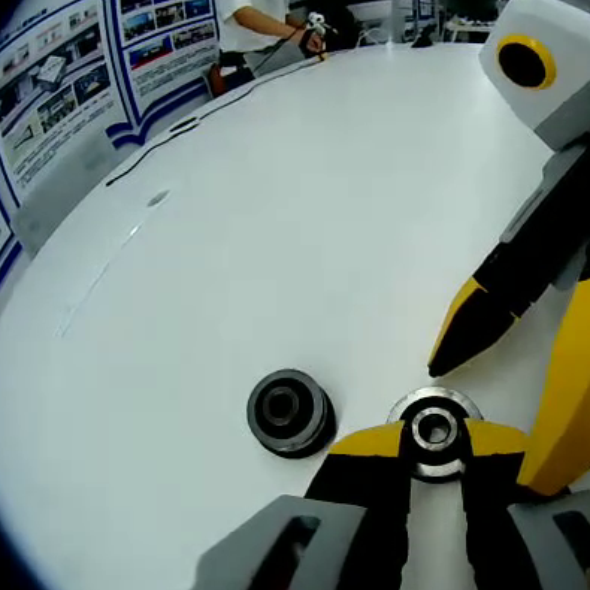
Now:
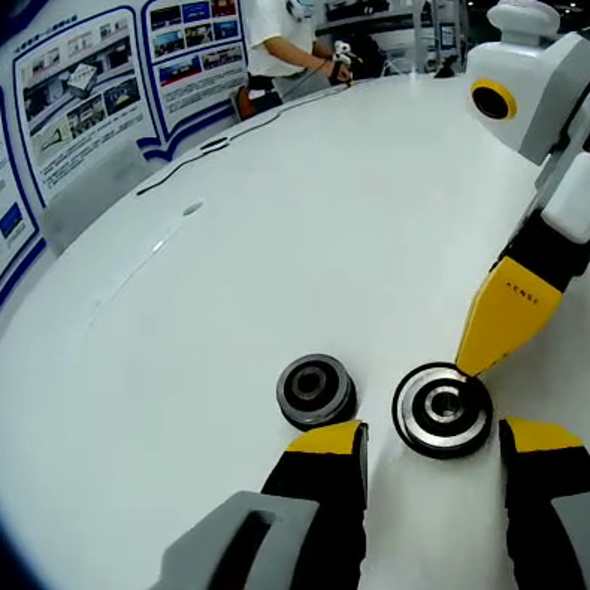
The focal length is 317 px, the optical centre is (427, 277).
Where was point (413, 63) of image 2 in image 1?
[389, 33]
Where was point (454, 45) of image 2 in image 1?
[433, 15]
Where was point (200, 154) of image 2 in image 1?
[169, 137]
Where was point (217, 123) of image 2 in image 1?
[189, 102]
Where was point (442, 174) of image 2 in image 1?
[422, 149]
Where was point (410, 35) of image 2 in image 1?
[387, 5]
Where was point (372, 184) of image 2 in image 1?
[346, 162]
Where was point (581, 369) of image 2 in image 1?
hidden
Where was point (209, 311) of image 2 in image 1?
[176, 316]
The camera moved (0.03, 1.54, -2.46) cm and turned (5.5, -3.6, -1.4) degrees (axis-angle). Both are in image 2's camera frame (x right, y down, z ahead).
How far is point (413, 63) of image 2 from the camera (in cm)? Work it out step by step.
Same point in image 1: (389, 33)
Lens distortion: too large to triangulate
Depth by eye ≈ 205.2 cm
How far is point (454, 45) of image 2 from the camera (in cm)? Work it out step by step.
Same point in image 1: (433, 15)
Lens distortion: too large to triangulate
Depth by eye ≈ 294.9 cm
